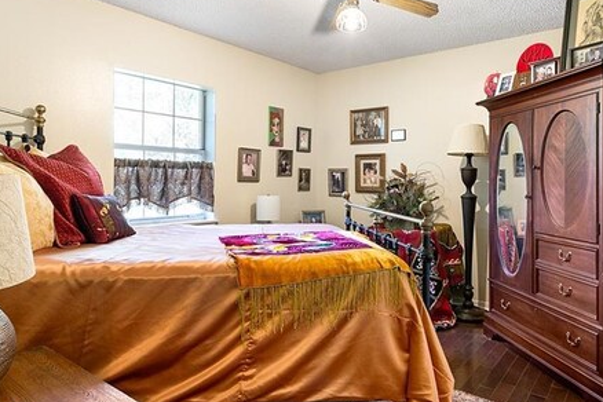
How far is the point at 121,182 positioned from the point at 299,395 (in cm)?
239

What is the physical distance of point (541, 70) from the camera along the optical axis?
2.65 metres

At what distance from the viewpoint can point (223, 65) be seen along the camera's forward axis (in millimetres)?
3902

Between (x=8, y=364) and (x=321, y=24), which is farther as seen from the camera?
(x=321, y=24)

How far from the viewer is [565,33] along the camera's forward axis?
241 cm

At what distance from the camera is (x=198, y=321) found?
1.60 metres

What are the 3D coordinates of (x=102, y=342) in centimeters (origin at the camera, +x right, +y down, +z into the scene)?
(-70, 50, 160)

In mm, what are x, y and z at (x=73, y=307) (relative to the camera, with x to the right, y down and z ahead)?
(-800, 376, 1591)

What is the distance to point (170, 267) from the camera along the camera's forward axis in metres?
1.65

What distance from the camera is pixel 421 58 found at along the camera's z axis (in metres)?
4.00

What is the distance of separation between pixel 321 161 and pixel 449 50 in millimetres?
1877

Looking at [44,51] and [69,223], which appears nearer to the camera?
[69,223]

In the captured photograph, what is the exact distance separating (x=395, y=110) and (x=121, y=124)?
255cm

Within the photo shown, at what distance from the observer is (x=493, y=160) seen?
118 inches

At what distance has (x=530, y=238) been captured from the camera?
253cm

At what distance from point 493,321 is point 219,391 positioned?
2182 millimetres

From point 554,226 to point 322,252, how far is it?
151 cm

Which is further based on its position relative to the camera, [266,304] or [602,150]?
[602,150]

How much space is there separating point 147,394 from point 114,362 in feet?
0.54

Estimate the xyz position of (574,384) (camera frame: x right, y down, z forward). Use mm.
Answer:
(1473, 988, 2122)

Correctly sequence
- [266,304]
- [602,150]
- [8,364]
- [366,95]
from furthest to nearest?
[366,95]
[602,150]
[266,304]
[8,364]

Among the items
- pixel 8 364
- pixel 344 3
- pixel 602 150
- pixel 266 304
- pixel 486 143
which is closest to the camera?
pixel 8 364

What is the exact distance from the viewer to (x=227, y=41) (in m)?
3.85
